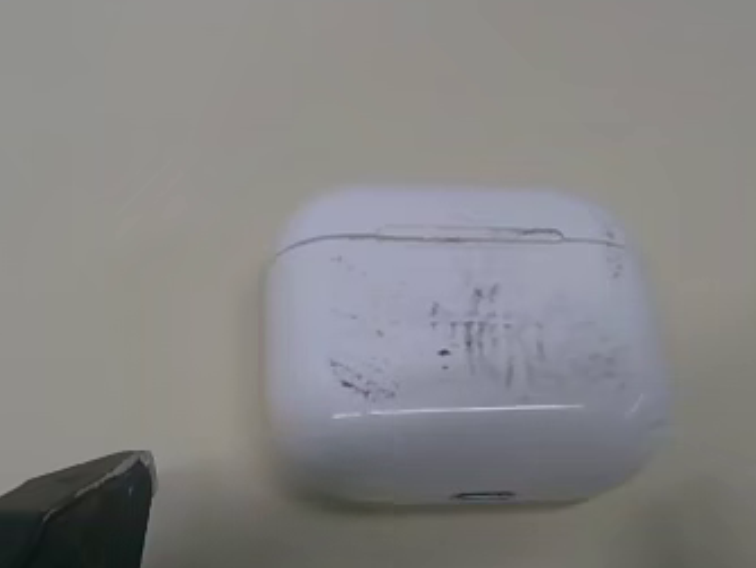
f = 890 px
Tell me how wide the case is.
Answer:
1.8 inches
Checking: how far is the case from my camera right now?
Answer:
3.9 inches
